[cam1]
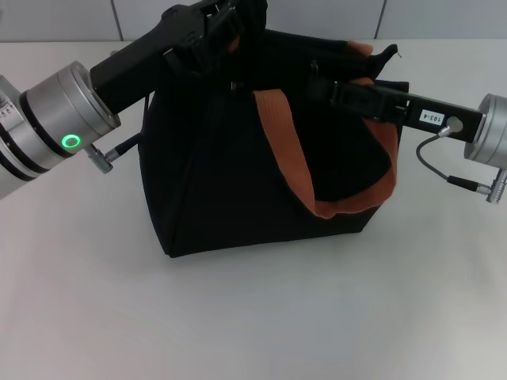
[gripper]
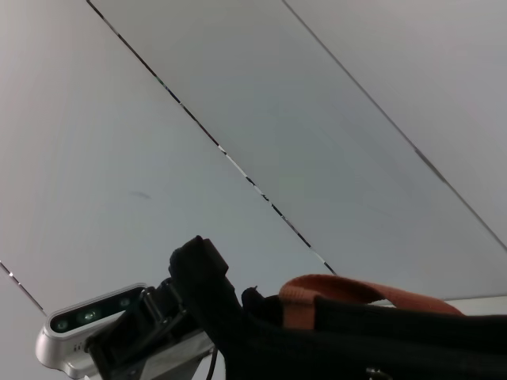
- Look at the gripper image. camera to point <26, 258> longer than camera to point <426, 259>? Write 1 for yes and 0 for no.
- 1
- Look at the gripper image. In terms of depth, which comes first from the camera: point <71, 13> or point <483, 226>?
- point <483, 226>
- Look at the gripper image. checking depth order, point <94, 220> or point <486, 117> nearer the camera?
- point <486, 117>
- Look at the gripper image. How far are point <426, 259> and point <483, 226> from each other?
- ~12.6 cm
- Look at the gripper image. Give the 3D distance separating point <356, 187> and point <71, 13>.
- ~60.6 cm
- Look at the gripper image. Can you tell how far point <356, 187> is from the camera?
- ~65.7 cm
